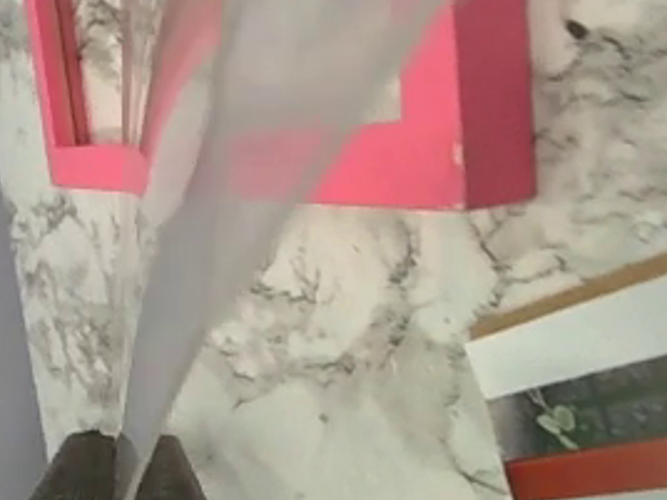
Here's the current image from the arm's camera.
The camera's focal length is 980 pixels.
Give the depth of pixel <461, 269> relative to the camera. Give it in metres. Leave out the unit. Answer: 0.255
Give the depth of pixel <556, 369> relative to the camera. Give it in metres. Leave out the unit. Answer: 0.223
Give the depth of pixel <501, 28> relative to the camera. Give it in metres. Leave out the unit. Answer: 0.219
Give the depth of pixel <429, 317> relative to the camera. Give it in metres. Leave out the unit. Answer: 0.270
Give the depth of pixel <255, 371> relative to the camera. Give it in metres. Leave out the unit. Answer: 0.370
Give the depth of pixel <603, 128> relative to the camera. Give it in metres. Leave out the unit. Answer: 0.210
